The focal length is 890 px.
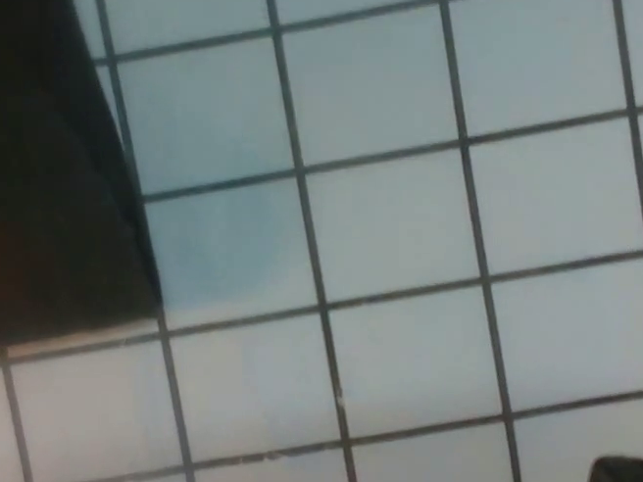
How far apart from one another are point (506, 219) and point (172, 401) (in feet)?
0.36

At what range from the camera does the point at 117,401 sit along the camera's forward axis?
10.13 inches

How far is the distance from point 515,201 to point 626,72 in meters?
0.05

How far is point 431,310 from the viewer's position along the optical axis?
254 mm

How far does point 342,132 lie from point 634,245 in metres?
0.09

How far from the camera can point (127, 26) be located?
0.26m

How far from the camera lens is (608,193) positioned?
9.91 inches

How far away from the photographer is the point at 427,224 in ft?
0.83

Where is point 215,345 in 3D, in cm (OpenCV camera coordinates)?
(-3.1, 3.0, 25.6)

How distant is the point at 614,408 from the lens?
0.25m

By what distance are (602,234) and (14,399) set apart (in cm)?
17.6

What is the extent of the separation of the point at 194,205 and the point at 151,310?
3.2 centimetres

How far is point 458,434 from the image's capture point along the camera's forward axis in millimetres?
254

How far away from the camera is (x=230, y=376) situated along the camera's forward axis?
25.6 cm

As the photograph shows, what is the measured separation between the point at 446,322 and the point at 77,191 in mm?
108

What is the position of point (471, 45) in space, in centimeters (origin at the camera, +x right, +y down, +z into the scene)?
(4.2, -5.4, 25.2)

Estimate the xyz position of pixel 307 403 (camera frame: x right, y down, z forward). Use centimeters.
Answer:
(-0.4, 4.7, 25.5)

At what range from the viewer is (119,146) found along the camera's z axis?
0.26 metres
